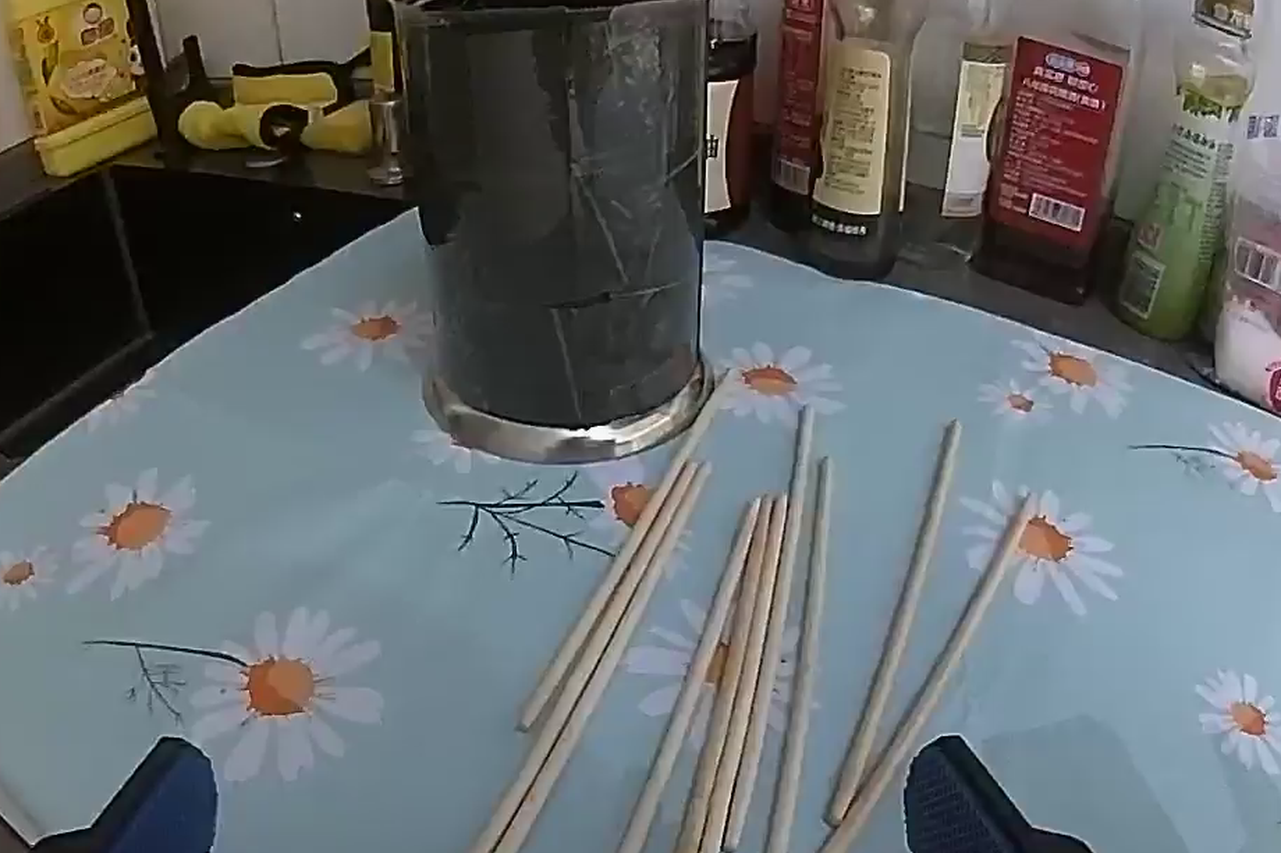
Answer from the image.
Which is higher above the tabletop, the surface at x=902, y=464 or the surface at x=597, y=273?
surface at x=597, y=273
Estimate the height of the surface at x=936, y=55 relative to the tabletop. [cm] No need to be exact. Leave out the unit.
12
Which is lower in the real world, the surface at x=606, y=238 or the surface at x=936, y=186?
surface at x=936, y=186
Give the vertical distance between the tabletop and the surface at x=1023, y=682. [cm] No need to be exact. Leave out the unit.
0
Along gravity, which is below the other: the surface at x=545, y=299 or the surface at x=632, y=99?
surface at x=545, y=299
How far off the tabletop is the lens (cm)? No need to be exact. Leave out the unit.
20
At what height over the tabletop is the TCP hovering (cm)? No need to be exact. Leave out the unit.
9
